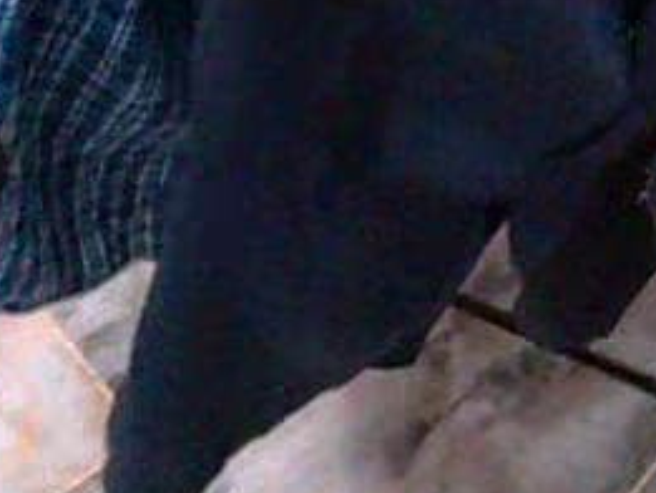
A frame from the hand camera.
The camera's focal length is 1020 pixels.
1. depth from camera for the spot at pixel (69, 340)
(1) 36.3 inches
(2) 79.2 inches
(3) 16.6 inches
1
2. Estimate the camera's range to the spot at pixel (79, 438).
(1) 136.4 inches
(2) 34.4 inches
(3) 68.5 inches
2
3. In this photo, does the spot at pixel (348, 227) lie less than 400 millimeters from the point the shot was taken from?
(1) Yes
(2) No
1
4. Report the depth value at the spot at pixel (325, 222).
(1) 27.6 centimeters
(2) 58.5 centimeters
1
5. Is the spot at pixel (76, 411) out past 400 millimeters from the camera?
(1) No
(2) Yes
2
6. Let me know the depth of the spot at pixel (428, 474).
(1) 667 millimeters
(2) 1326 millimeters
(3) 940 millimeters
3
